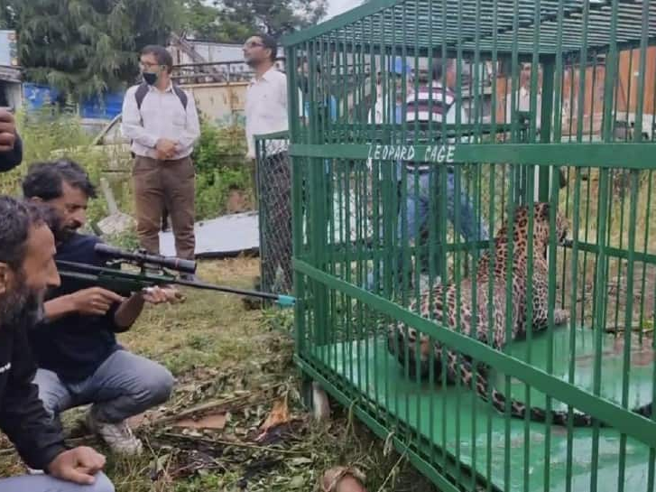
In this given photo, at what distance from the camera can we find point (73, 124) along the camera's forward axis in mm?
11983

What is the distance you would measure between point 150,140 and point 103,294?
3.29 meters

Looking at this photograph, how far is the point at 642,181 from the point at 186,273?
2.52 meters

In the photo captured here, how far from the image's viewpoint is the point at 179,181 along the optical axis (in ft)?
20.9

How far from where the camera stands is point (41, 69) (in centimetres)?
2447

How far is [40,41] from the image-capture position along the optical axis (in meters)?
25.3

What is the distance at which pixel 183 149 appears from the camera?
6.36 metres

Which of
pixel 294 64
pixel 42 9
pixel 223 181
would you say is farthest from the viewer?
pixel 42 9

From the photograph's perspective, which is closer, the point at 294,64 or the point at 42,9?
the point at 294,64

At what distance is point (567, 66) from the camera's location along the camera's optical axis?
13.7 ft

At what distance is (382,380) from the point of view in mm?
3306

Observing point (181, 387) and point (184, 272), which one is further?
point (181, 387)

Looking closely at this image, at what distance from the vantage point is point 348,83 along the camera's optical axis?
10.6ft

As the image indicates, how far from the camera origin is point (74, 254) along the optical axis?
333 cm

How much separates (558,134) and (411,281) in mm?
1056

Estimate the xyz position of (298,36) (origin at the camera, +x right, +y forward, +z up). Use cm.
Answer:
(-14, 366, 101)

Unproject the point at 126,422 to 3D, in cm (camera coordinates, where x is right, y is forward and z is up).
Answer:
(-97, 373, -86)

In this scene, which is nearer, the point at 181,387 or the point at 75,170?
the point at 75,170

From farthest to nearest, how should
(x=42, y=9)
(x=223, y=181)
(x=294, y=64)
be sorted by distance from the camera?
1. (x=42, y=9)
2. (x=223, y=181)
3. (x=294, y=64)

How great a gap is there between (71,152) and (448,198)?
29.4 feet

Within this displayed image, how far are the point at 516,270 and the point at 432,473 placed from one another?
1.33 meters

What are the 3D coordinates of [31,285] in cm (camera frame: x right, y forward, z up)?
(-82, 214, -11)

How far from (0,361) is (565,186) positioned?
2.07 meters
